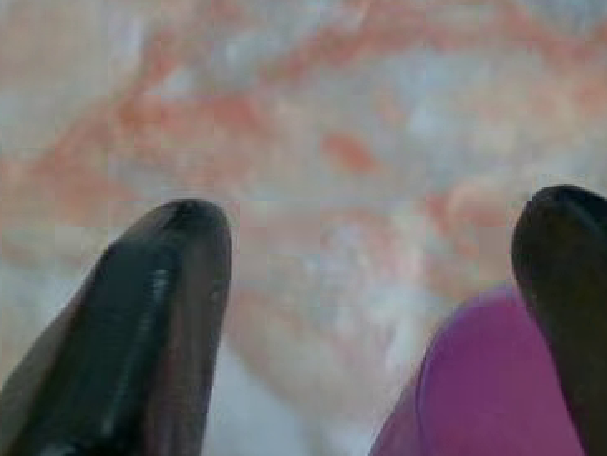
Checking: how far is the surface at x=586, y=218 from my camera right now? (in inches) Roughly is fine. Around 3 in.
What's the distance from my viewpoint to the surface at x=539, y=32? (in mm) Around 421 mm.
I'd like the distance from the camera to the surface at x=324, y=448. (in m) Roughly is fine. It's roughly 0.21 m from the lens.
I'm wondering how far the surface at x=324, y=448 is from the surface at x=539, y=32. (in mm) Close to 319 mm.
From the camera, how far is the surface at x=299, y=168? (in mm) The camera is 288 mm from the surface at x=299, y=168.
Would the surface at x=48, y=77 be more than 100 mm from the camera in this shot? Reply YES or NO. YES
